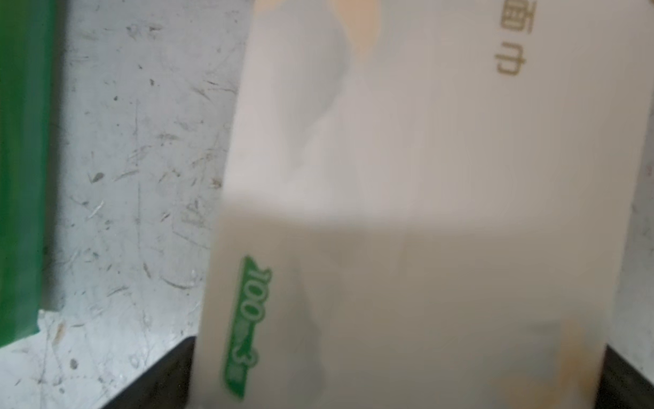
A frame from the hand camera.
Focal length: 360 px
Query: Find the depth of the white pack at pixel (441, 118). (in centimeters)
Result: 7.1
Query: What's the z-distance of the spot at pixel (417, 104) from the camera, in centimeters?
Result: 7.2
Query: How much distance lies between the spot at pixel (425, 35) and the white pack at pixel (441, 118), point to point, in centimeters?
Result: 1.7
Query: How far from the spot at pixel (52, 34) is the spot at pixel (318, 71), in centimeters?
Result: 11.2
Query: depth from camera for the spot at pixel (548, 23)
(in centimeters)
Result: 6.4
